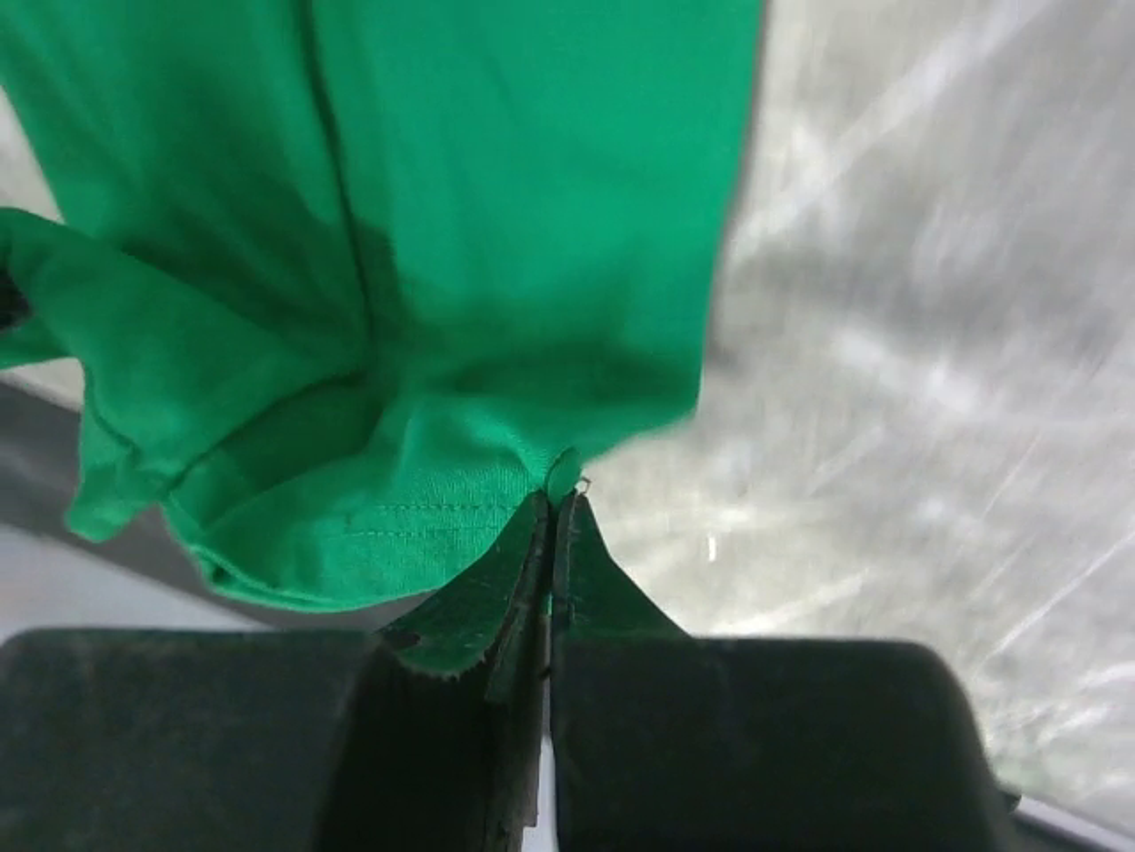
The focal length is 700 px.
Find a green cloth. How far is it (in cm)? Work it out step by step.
Position in the image: (376, 270)
Opposite edges: (32, 305), (706, 305)
Size in pixels = 706 - 32 = 674 px
True size ≈ 18.5 cm
Depth = focal length * true size / size in pixels = 700 * 18.5 / 674 = 19.2 cm
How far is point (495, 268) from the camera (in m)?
0.203
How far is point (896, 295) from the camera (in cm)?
19.0
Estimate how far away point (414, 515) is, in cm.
17.5
